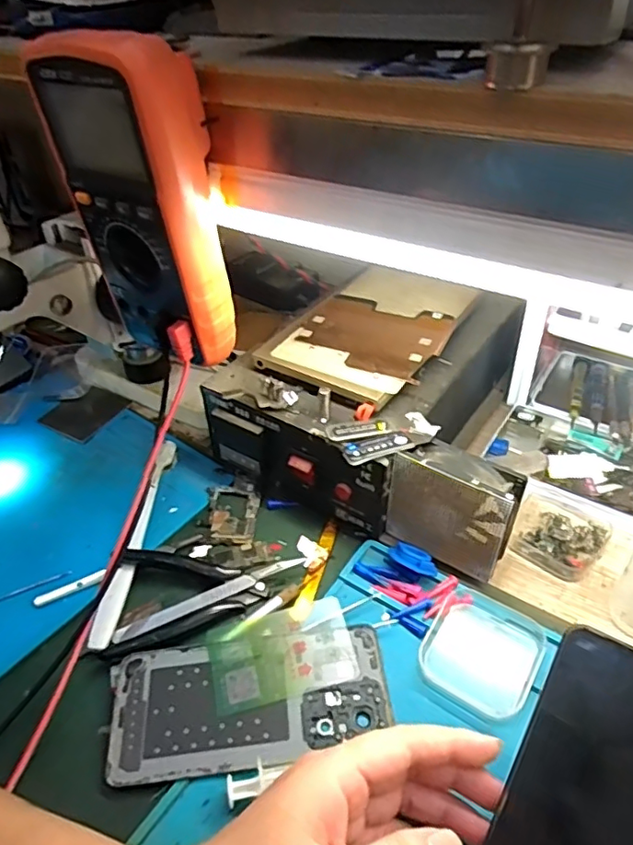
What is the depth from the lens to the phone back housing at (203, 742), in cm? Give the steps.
Edges: (110, 725), (385, 682)
Real size across the line of sight ≈ 16.2 cm
Size in pixels = √((385 − 110)² + (725 − 682)²) = 278 px
Focal length ≈ 570 px
Distance from the camera = focal length × real size / size in pixels = 570 × 16.2 / 278 = 33.2 cm
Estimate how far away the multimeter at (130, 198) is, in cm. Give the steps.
Edges: (95, 30), (207, 366)
Real size across the line of sight ≈ 20.1 cm
Size in pixels = √((207 − 95)² + (366 − 30)²) = 354 px
Distance from the camera = focal length × real size / size in pixels = 570 × 20.1 / 354 = 32.4 cm
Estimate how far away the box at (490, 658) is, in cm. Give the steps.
Edges: (429, 628), (534, 684)
Real size across the line of sight ≈ 7.3 cm
Size in pixels = √((534 − 429)² + (684 − 628)²) = 119 px
Distance from the camera = focal length × real size / size in pixels = 570 × 7.3 / 119 = 35.0 cm
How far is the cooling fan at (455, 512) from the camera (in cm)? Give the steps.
Edges: (388, 482), (510, 534)
Real size across the line of sight ≈ 9.0 cm
Size in pixels = √((510 − 388)² + (534 − 482)²) = 133 px
Distance from the camera = focal length × real size / size in pixels = 570 × 9.0 / 133 = 38.6 cm
